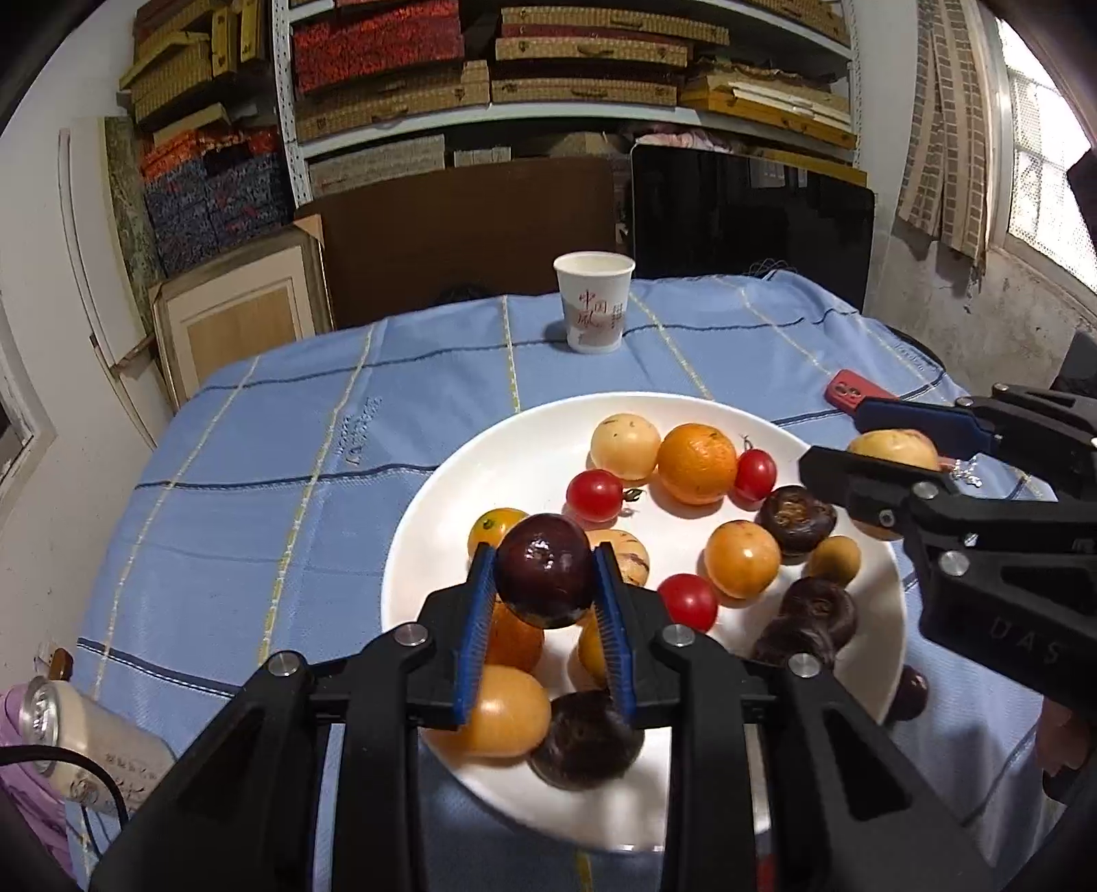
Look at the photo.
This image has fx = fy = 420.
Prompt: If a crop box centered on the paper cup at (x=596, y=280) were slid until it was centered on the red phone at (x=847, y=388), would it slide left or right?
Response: right

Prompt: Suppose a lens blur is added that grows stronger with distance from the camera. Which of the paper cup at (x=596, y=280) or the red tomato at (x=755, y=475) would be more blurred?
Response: the paper cup

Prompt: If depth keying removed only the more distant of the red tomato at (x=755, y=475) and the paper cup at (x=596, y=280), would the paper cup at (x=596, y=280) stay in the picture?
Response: no

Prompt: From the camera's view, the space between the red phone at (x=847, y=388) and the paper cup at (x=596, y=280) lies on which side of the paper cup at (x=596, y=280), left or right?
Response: right

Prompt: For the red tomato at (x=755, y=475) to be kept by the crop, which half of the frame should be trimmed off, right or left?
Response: left

